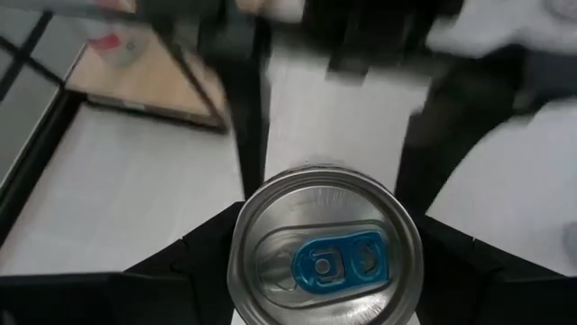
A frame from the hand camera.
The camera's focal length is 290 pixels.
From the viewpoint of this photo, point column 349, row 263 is 78 millimetres away.
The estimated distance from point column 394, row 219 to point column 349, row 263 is 18 millimetres.
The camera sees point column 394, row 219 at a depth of 82 millimetres.
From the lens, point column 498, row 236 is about 303 millimetres away.
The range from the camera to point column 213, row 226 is 84 millimetres.
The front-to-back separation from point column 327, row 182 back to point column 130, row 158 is 277 millimetres.
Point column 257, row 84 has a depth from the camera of 146 millimetres.
